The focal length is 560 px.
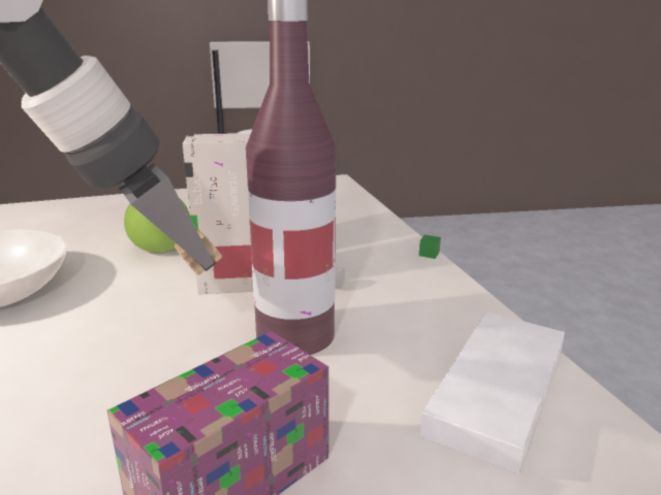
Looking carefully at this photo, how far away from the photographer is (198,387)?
344mm

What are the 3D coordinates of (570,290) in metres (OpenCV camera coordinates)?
(0.920, 0.164, 2.148)

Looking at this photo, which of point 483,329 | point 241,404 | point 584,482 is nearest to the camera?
point 241,404

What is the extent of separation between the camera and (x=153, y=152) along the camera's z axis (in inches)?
14.51

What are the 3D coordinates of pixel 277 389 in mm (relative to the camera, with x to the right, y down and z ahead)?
(-33, 87, 343)

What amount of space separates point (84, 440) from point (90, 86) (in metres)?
0.254

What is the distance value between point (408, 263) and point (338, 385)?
0.257 metres

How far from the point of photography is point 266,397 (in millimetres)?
336

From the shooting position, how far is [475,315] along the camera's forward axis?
0.581m

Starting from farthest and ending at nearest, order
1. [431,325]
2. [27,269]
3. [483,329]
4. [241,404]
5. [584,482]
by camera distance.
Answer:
[27,269], [431,325], [483,329], [584,482], [241,404]

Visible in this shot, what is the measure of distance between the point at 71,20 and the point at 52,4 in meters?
0.086

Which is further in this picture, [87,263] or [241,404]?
[87,263]

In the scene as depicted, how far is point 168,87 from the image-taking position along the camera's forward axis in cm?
242.0

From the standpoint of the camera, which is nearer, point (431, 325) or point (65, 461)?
point (65, 461)

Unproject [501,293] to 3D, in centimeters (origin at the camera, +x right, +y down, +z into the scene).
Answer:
(64.7, 17.4, 212.2)

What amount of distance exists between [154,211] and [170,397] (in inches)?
4.67

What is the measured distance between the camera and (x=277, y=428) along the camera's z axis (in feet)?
1.137

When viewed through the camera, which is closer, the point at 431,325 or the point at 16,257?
the point at 431,325

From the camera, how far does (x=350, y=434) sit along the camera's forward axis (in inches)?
16.55

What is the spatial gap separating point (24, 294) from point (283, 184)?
1.058 feet

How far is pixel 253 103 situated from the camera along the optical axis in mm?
2465

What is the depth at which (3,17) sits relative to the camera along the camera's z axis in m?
0.309

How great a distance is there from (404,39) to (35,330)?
228.1 cm
